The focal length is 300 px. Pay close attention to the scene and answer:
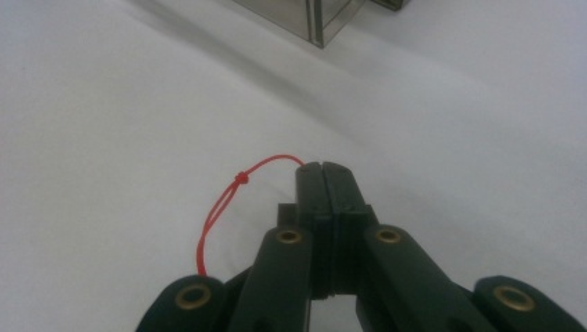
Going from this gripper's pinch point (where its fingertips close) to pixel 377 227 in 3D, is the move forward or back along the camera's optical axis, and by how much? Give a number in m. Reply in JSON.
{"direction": "back", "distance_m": 0.038}

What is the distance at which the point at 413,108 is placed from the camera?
160 millimetres

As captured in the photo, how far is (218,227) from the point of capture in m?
0.140

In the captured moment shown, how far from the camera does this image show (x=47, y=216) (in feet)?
0.480

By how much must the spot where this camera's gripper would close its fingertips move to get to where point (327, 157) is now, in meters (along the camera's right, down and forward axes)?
(0.009, -0.013, 0.039)

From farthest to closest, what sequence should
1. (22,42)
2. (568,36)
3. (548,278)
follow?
(22,42) > (568,36) > (548,278)

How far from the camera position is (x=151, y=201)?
0.482 feet

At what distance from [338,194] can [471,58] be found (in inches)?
5.52

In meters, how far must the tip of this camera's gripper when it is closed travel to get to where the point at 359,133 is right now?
0.056

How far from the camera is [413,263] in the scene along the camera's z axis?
0.062 m

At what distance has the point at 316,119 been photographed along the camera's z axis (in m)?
0.160

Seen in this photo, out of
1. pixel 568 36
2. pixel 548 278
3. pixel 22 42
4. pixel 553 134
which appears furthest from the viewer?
pixel 22 42

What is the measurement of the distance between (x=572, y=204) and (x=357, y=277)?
4.87 inches

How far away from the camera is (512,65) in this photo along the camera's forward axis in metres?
0.167

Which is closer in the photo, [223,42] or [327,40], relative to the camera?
[327,40]

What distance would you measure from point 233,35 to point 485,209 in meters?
0.170

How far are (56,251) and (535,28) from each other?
0.934 feet

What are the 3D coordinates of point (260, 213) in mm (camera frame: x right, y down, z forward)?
(-15, 22, 141)

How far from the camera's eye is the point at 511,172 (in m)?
0.142

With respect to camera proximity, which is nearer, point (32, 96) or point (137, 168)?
point (137, 168)

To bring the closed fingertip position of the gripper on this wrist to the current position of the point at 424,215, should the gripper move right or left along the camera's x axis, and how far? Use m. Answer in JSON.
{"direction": "right", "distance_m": 0.051}

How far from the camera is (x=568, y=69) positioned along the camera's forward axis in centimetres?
16.4

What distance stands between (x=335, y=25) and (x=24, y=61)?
0.646 ft

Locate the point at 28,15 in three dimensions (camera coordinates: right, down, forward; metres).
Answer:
(-0.182, -0.104, 0.206)

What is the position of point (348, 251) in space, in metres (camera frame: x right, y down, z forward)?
(0.015, 0.022, 0.080)

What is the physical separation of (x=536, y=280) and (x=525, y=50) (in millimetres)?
127

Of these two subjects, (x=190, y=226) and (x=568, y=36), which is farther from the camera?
(x=568, y=36)
